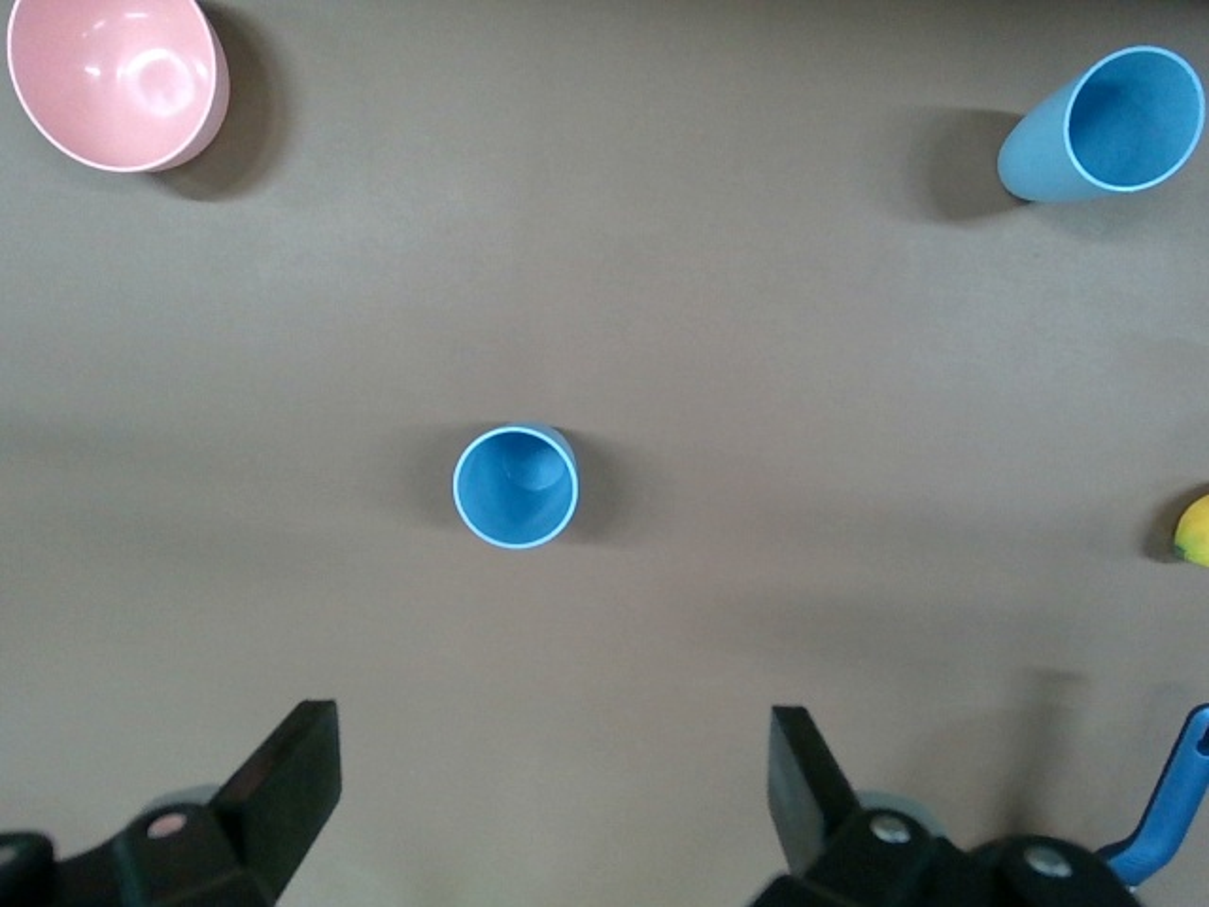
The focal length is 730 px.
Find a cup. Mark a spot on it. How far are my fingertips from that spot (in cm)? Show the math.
Where the fingertips would meet: at (561, 722), depth ≈ 16.4 cm
Cup: at (1115, 131), depth ≈ 47.8 cm
Ahead = object depth - fingertip depth = 47.8 - 16.4 = 31.4 cm
Right of the fingertips ≈ 34.5 cm
Down from the fingertips ≈ -27.5 cm
Total distance = √(ahead² + right² + down²) = √(31.4² + 34.5² + (-27.5)²) = 54.2 cm
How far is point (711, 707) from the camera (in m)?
0.597
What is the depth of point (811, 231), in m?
0.531
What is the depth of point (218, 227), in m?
0.540
